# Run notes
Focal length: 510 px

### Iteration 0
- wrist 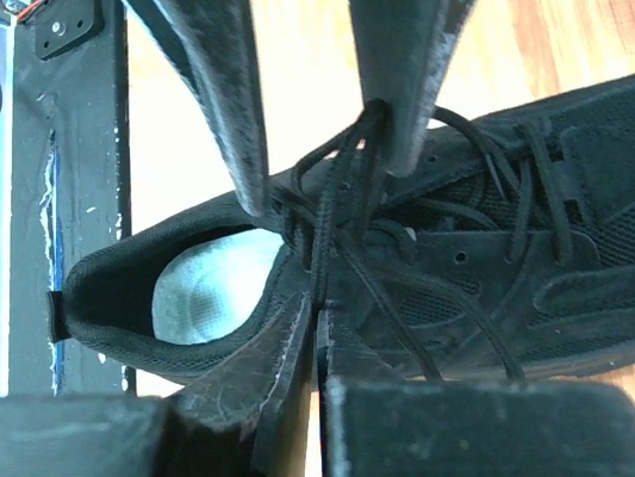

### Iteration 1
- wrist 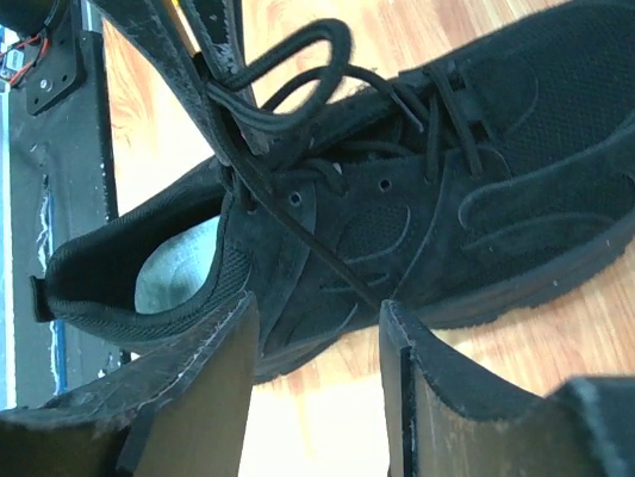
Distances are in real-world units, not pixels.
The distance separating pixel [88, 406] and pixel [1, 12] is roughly 0.492 meters.
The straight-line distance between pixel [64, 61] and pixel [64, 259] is 0.305 meters.
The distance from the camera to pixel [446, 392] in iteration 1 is 0.076 meters.
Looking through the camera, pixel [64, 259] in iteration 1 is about 0.216 meters away.
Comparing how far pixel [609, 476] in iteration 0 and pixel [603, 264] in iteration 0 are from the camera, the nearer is pixel [609, 476] in iteration 0.
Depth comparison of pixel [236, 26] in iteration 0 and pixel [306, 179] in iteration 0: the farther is pixel [306, 179] in iteration 0.
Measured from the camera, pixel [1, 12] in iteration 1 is 0.446 meters away.
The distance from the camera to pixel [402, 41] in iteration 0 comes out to 0.105 meters.
